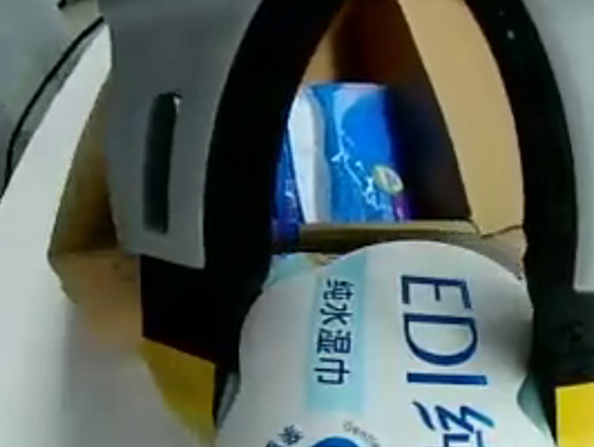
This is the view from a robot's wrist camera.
Query: Please report the distance between the lens and the spot at (27, 191). Answer in centimeters. Just the number.
Result: 29.0
Query: Please report the distance between the lens and the spot at (269, 235). Answer in centimeters. Just the number.
Result: 10.7
Query: Please report the distance between the lens and the spot at (577, 260). Answer in centimeters. Just the number.
Result: 6.8
Query: Please report the distance between the lens and the spot at (577, 222). Answer in centimeters. Just the number.
Result: 6.6
